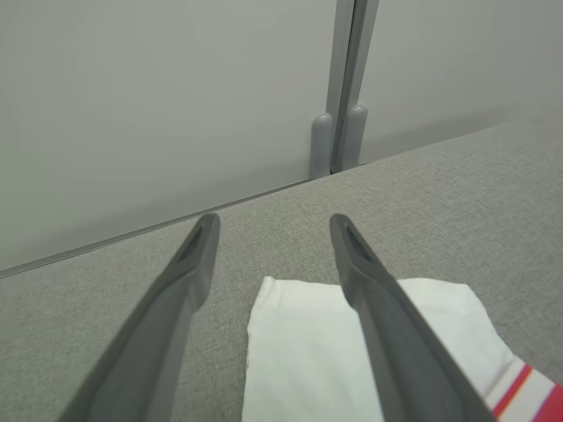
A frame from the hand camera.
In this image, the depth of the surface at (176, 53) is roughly 37 centimetres.
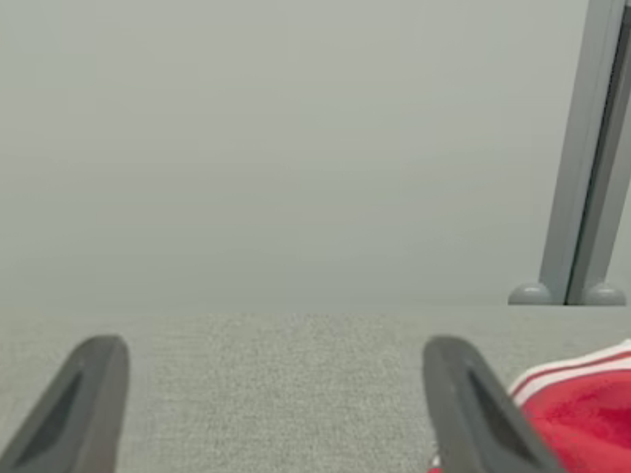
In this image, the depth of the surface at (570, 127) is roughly 70 centimetres.
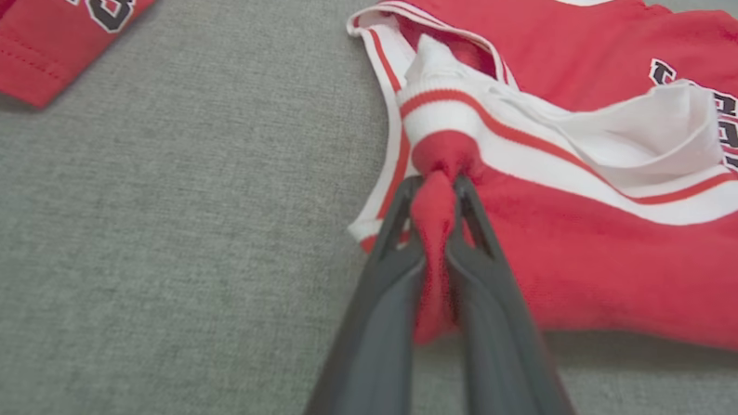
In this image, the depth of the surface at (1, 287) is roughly 14 centimetres.
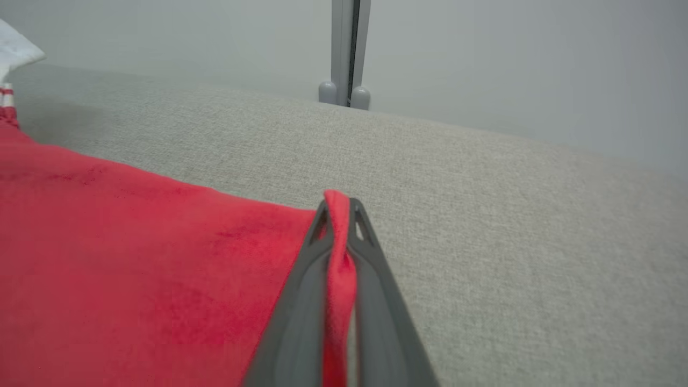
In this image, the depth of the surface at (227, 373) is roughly 10 centimetres.
